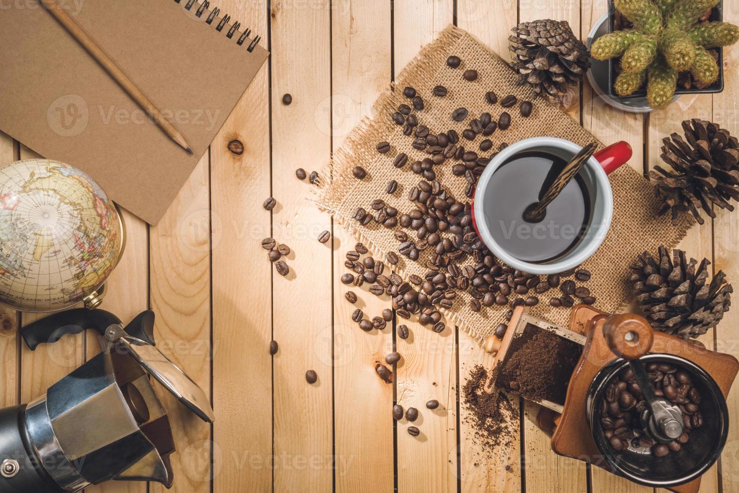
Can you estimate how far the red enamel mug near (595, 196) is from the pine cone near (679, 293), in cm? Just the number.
8.8
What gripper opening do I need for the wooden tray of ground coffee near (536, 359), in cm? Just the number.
5.9
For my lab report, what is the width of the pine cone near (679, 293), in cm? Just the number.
5.5
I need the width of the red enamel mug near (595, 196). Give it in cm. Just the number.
8.2
